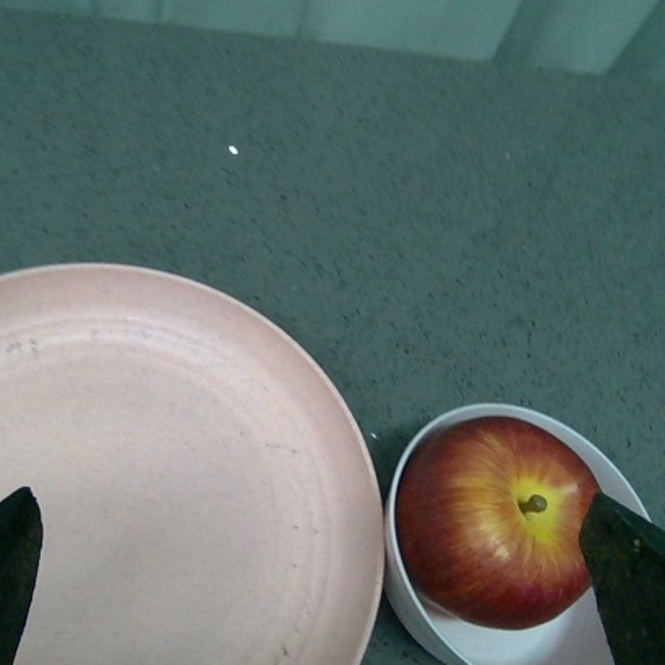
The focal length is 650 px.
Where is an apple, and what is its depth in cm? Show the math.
Position in the image: (493, 500)
Endpoints: (484, 625), (505, 417)
Size in pixels = √((505 - 484)² + (625 - 417)²) = 209 px
Actual size ≈ 7.9 cm
Distance = focal length · actual size / size in pixels = 650 · 7.9 / 209 = 24.6 cm
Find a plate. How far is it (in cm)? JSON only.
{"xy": [190, 453], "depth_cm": 28.6}
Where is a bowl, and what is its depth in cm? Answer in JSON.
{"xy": [490, 654], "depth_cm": 26.6}
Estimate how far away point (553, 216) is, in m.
0.439
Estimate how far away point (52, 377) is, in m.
0.286
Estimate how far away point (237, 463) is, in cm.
28.9
